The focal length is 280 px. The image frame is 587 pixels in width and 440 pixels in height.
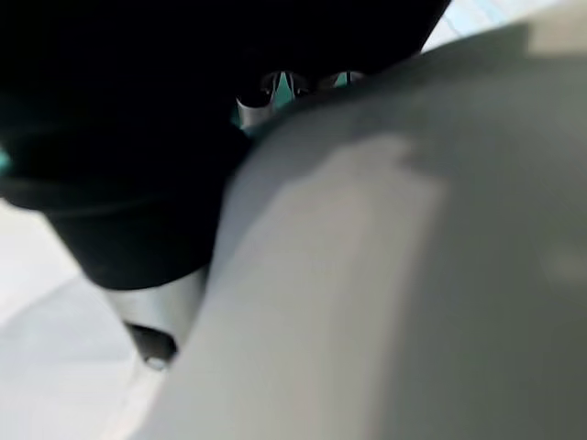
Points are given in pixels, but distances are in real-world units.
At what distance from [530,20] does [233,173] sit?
98mm

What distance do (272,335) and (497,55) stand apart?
0.305 feet

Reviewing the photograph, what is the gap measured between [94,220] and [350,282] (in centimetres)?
6.0

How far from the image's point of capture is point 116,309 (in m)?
0.082

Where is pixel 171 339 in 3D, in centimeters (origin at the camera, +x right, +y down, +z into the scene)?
(-3.5, 3.3, 8.5)

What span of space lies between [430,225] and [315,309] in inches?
1.25

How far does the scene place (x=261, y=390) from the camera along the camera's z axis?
0.058 meters

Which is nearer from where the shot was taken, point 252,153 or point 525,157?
point 525,157

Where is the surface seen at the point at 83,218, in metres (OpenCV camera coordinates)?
(-0.046, -0.003, 0.063)

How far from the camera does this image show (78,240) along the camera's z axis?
66 mm

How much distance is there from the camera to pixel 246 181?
8.0 centimetres

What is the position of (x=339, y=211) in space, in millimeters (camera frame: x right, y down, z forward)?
(13, -5, 69)

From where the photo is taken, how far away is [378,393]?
5.2cm

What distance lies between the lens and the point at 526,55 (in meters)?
0.070

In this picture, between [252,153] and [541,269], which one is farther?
[252,153]

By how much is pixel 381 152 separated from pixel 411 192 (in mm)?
13

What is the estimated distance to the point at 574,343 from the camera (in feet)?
0.155

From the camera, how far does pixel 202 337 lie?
0.072 metres

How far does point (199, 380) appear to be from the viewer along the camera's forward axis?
0.066 metres

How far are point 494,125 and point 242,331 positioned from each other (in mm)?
76
